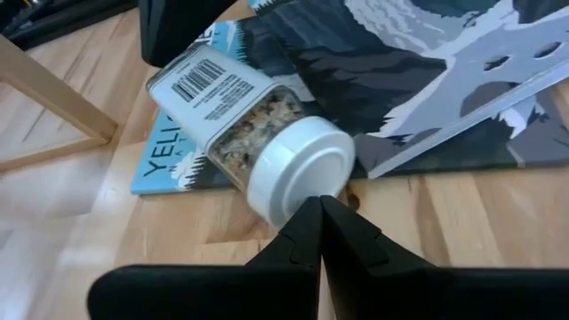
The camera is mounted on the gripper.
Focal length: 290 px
Using the camera axes x right, y down, z forward, what are the x, y, z coordinates of the jar in millimeters?
[-3, -4, 98]

